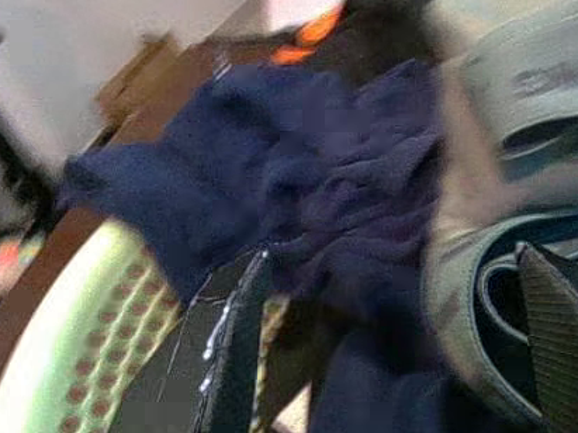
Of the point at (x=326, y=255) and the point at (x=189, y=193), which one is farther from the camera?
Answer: point at (x=189, y=193)
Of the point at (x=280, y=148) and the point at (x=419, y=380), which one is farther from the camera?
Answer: point at (x=280, y=148)
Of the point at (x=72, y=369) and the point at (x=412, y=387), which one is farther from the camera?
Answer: point at (x=72, y=369)
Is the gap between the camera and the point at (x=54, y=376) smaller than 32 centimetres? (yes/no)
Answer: yes
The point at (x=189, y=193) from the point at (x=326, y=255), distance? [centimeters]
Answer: 6.3
